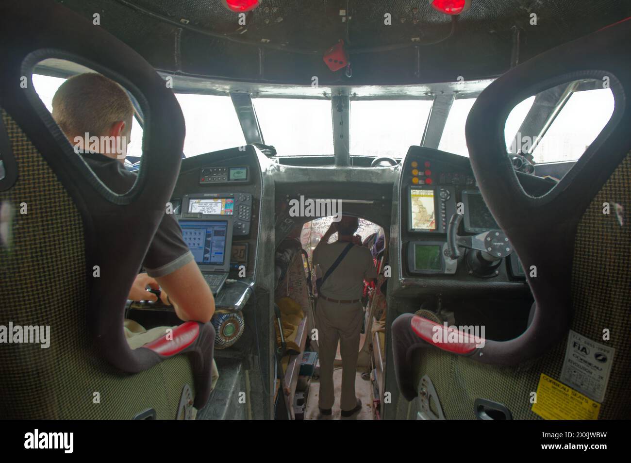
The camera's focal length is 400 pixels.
Estimate the camera's range to the khaki trousers located at (328, 340). Use m. Answer in JSON.
=> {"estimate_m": 3.38}
I'm trying to figure out if the man with short blond hair located at (168, 243) or the standing man in khaki uniform located at (341, 310) is closer to the camera. Which? Answer in JSON.
=> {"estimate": "man with short blond hair"}
Along the viewing direction, how far away is pixel (51, 23)? Use m. Answer in JSON.
=> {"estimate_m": 0.90}
The man with short blond hair located at (168, 243) and the khaki trousers located at (328, 340): distance? Use m. Answer in JSON.
=> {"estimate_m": 2.35}
